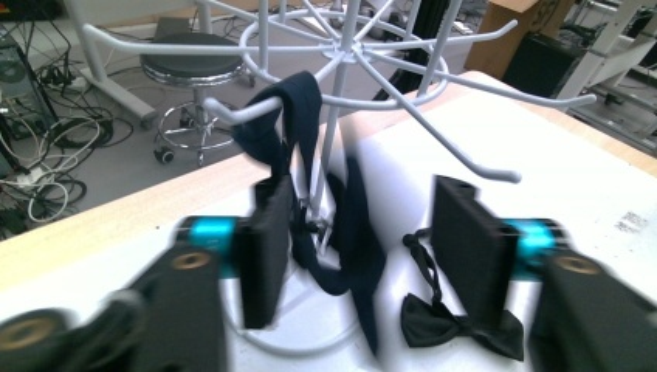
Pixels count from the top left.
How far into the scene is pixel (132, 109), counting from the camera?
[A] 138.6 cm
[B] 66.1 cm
A
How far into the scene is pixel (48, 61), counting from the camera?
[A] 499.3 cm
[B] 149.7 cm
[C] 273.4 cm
B
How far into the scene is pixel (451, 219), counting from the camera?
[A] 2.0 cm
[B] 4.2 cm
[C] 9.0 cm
C
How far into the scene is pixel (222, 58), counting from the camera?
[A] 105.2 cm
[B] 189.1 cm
A
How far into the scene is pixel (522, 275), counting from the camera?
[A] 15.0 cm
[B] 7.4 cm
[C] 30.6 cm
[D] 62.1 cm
B
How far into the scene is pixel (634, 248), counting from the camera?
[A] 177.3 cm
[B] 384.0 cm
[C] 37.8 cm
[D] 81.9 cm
C
